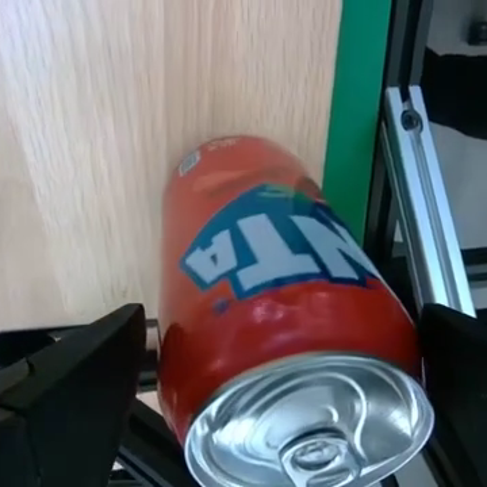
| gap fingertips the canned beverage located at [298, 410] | 2.4 cm |
